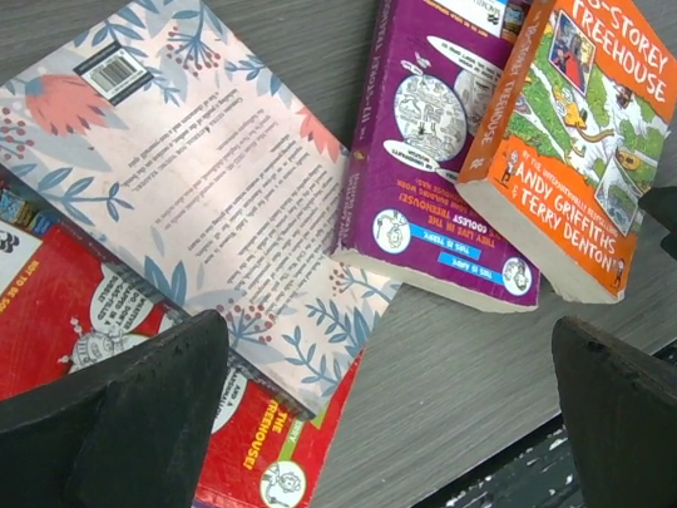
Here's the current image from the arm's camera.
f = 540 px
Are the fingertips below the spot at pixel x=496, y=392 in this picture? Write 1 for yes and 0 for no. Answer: 0
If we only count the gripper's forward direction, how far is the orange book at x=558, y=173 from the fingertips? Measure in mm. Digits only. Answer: 153
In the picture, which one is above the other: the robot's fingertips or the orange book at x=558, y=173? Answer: the orange book at x=558, y=173
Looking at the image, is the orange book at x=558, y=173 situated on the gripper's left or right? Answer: right
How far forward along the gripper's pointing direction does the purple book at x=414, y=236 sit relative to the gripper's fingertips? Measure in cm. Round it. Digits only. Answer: 11
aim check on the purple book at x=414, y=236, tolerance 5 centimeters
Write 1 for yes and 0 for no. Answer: 0
